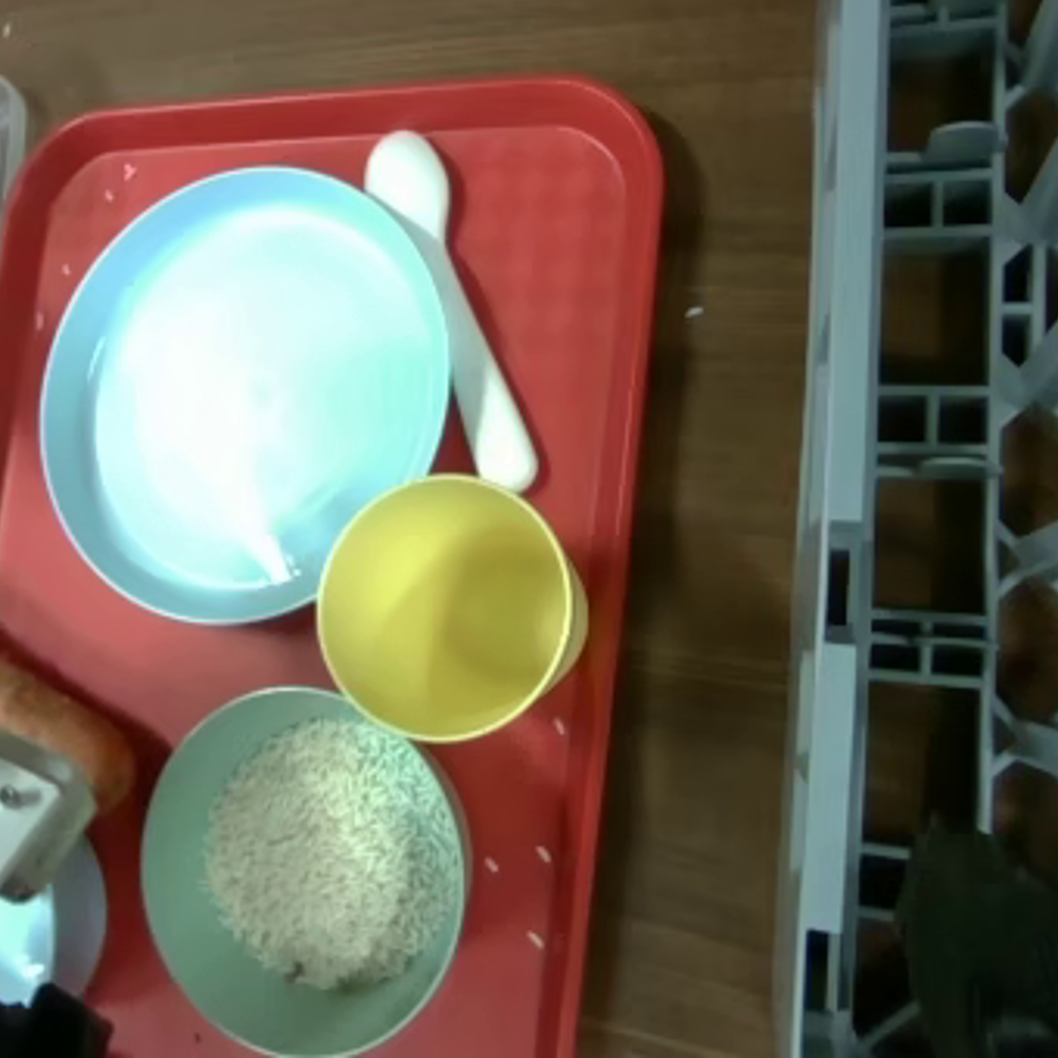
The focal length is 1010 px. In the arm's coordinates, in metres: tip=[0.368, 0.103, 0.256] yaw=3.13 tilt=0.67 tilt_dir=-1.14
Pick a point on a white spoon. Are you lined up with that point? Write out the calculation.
White spoon: pixel (409, 172)
Spot straight below the gripper: (674, 727)
Offset right in the image ~ -0.093 m
Offset up in the image ~ 0.210 m
Image right, in the arm's axes = (cos(yaw), sin(yaw)) = (cos(3.13), sin(3.13)) = (-1.000, 0.012)
Image up, in the arm's axes = (-sin(yaw), cos(yaw)) = (-0.012, -1.000)
Move = offset right * image right + offset up * image up = -0.093 * (-1.000, 0.012) + 0.210 * (-0.012, -1.000) = (0.090, -0.211) m
Target = tip + move = (0.368, 0.103) + (0.090, -0.211) = (0.458, -0.108) m
Distance to move = sqrt(0.090**2 + (-0.211)**2) = 0.229 m
Lined up (within 0.02 m)? 0.229 >= 0.02, so no
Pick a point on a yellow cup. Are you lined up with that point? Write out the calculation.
Yellow cup: pixel (449, 611)
Spot straight below the gripper: (674, 727)
Offset right in the image ~ -0.075 m
Offset up in the image ~ 0.039 m
Image right, in the arm's axes = (cos(yaw), sin(yaw)) = (cos(3.13), sin(3.13)) = (-1.000, 0.012)
Image up, in the arm's axes = (-sin(yaw), cos(yaw)) = (-0.012, -1.000)
Move = offset right * image right + offset up * image up = -0.075 * (-1.000, 0.012) + 0.039 * (-0.012, -1.000) = (0.075, -0.040) m
Target = tip + move = (0.368, 0.103) + (0.075, -0.040) = (0.443, 0.063) m
Distance to move = sqrt(0.075**2 + (-0.040)**2) = 0.085 m
Lined up (within 0.02 m)? 0.085 >= 0.02, so no
